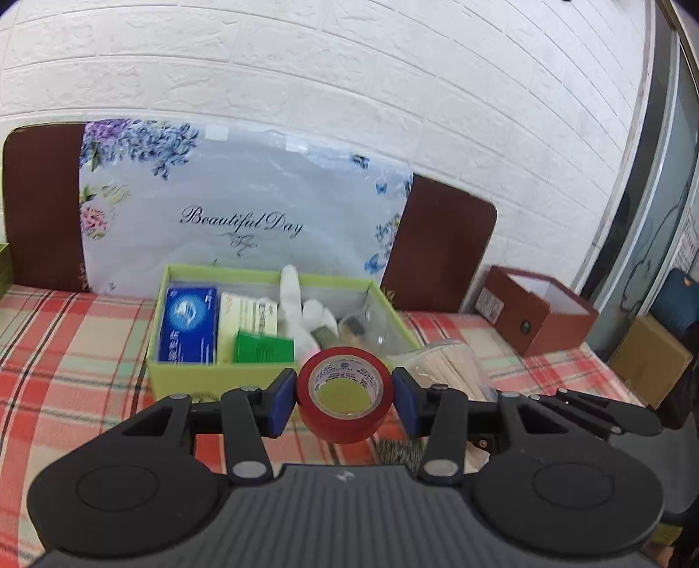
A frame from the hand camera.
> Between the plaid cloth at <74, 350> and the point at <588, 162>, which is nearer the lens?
The plaid cloth at <74, 350>.
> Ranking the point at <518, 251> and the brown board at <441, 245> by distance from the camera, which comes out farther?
The point at <518, 251>.
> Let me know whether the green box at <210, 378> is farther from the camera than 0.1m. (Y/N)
Y.
